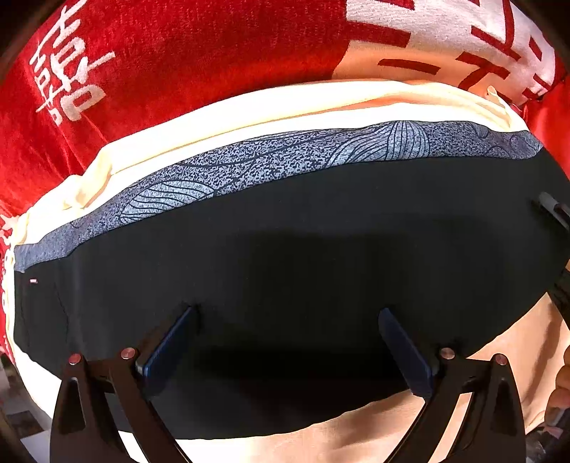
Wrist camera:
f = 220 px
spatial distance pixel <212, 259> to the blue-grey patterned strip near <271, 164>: 8 cm
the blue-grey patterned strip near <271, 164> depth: 15 cm
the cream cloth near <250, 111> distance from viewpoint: 14 cm
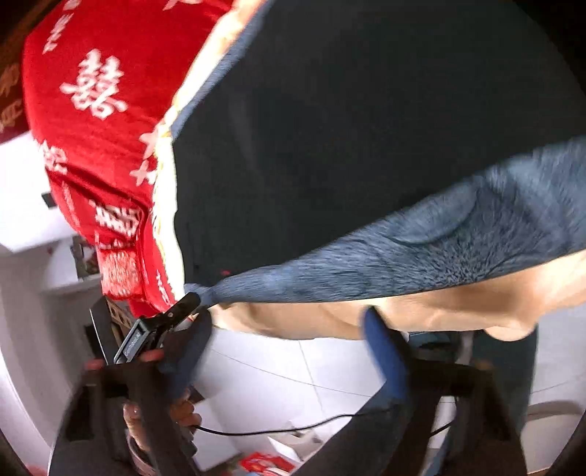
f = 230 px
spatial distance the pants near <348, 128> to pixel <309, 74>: 6 cm
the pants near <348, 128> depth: 11 cm
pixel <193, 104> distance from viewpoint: 28 cm
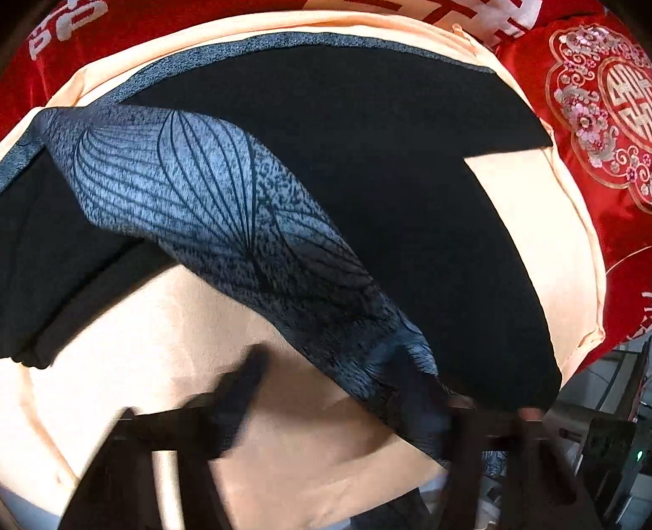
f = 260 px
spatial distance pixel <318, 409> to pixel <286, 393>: 2 cm
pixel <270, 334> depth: 14 cm
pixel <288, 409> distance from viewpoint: 13 cm
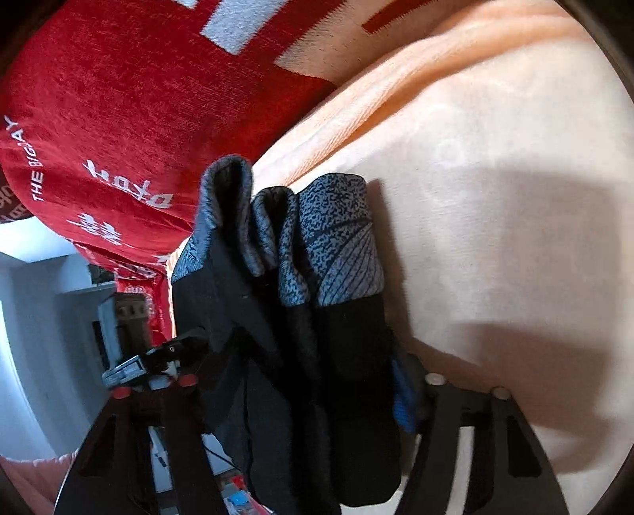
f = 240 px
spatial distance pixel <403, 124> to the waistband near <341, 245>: 6 cm
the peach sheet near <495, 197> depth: 7 cm
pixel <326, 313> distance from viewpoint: 9 cm
